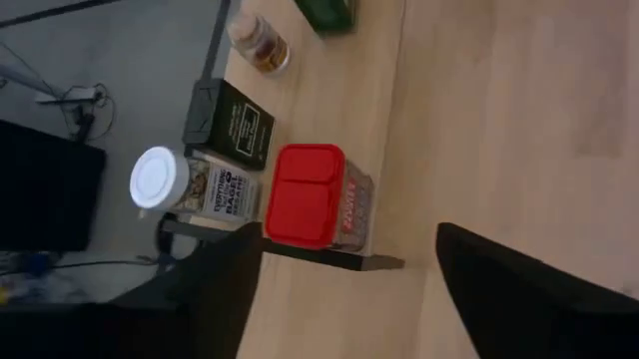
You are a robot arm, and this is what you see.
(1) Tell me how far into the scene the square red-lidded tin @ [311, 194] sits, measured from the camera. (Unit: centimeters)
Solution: approximately 19.9 cm
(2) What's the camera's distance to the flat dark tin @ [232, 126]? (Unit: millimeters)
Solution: approximately 264 mm
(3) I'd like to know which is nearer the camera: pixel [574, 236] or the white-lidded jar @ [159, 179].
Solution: the white-lidded jar @ [159, 179]
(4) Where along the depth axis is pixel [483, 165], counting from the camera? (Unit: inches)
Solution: approximately 14.7 in
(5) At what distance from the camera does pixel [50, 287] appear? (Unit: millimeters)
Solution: approximately 1862 mm
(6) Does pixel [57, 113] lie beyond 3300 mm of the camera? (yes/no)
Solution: no
